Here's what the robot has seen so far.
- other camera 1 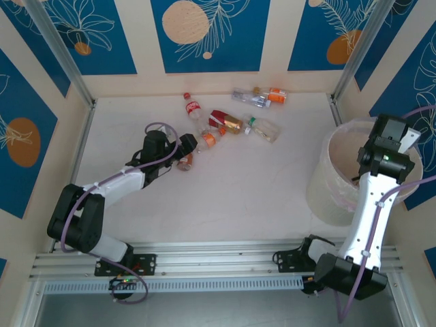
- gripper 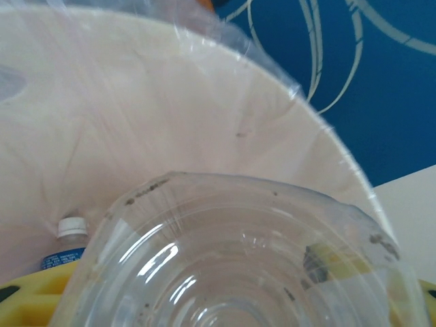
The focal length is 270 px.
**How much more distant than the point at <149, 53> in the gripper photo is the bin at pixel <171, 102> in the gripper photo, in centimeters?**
3.0 centimetres

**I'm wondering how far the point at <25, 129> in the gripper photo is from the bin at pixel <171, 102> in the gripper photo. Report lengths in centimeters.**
9.6 centimetres

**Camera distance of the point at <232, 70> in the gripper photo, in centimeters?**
14.0 centimetres

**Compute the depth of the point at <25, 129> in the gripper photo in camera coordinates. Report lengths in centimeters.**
17.2 centimetres

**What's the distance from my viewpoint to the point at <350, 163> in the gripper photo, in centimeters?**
12.8 centimetres

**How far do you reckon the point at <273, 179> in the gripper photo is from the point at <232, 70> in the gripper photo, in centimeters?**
7.5 centimetres

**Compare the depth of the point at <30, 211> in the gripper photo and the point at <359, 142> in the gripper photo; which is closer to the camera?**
The point at <359, 142> in the gripper photo

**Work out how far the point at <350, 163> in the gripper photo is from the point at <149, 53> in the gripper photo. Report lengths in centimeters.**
11.7 centimetres

